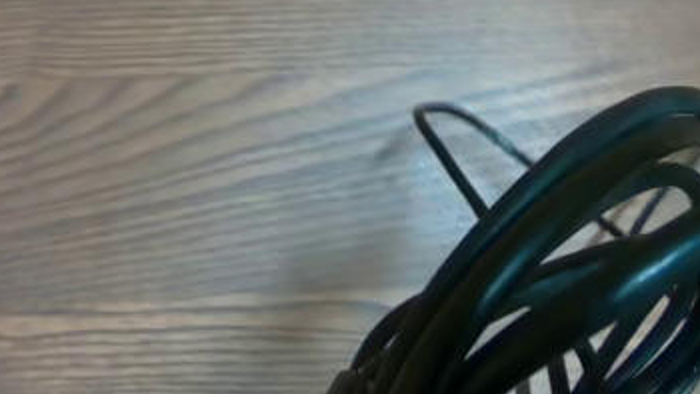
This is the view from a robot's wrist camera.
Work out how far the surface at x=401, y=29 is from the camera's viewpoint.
0.362m
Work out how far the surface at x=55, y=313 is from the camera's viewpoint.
0.352m
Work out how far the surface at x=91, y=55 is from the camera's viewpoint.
0.366m
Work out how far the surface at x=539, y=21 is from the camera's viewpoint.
0.361m
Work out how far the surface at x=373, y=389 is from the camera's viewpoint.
0.088m
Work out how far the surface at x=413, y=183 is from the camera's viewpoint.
0.354m
